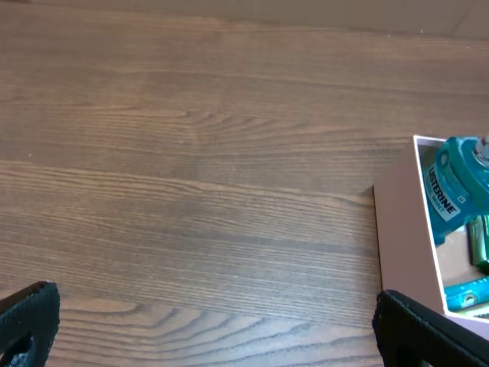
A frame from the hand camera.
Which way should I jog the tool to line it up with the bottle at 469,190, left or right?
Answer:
right
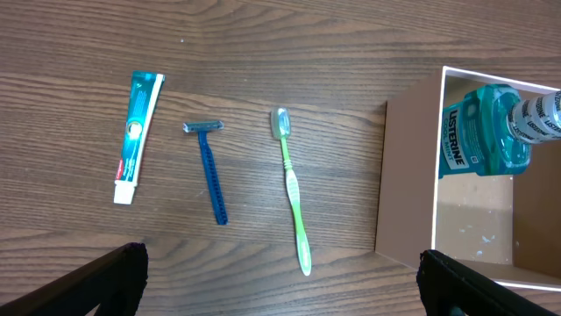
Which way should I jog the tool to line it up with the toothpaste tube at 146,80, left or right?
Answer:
left
